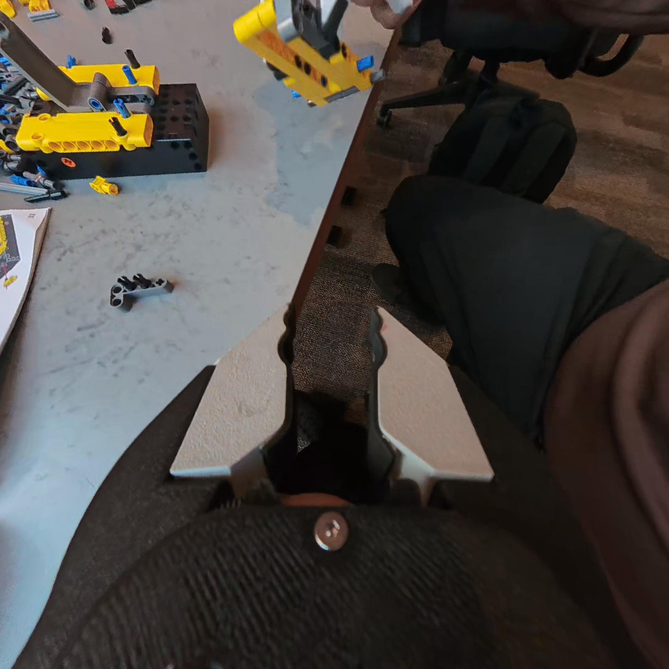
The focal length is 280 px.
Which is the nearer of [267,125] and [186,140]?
[186,140]

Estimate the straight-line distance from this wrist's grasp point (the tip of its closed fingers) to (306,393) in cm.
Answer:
70.0

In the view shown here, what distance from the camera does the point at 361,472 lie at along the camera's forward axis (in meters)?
0.224

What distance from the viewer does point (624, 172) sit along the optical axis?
3.748ft

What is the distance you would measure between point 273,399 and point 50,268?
19.3 centimetres

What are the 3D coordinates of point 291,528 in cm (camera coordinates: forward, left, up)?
(5.0, 0.8, -3.4)

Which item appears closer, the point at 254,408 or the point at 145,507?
the point at 145,507

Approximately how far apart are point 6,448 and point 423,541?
0.658 feet

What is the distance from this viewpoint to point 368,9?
277mm

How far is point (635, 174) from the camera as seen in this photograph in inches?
44.87

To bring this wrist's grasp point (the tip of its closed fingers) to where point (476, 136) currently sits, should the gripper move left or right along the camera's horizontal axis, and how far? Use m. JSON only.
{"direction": "right", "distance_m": 0.327}

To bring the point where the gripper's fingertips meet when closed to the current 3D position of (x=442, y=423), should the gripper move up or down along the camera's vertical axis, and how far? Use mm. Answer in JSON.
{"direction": "down", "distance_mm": 38}

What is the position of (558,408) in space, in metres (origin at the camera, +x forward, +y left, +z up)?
(0.252, -0.201, -0.067)

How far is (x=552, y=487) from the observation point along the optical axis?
0.060 meters

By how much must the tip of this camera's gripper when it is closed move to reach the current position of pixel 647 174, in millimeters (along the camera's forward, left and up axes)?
(989, -1272, 635)

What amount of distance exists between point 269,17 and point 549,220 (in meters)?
0.328

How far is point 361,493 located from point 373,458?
0.495ft

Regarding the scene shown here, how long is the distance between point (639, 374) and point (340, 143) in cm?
27.7

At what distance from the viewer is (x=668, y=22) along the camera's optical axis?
0.224m

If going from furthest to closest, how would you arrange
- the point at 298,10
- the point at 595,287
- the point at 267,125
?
the point at 595,287
the point at 267,125
the point at 298,10

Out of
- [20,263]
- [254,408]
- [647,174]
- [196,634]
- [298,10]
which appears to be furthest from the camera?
[647,174]

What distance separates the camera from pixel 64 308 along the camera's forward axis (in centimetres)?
16.5

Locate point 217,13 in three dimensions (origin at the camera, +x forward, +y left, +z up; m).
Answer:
(0.270, 0.113, 0.309)

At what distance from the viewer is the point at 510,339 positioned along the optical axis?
290 millimetres

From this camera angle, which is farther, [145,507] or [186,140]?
[186,140]

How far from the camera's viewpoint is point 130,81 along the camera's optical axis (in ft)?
0.596
